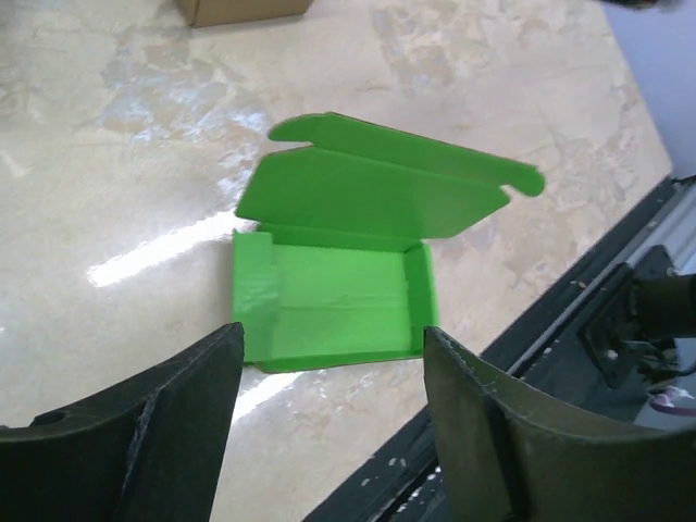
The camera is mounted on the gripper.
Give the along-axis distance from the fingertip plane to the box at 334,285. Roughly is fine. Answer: Approximately 10 centimeters.
